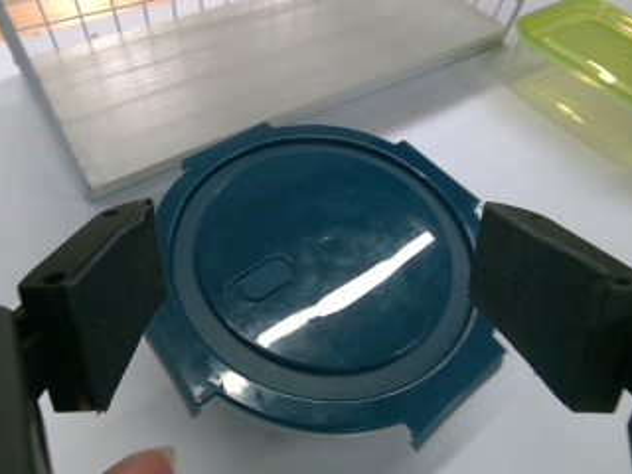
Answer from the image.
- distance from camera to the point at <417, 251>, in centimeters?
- 18.6 centimeters
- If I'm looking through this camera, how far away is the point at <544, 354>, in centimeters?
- 8.8 centimeters
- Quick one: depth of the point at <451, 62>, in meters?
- 0.389 meters
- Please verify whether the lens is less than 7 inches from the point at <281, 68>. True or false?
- false
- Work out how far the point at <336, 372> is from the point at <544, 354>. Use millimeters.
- 79 millimeters
